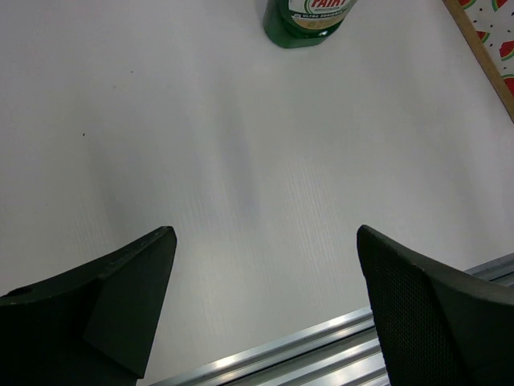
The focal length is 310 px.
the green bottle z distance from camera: 30.7 cm
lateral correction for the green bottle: right
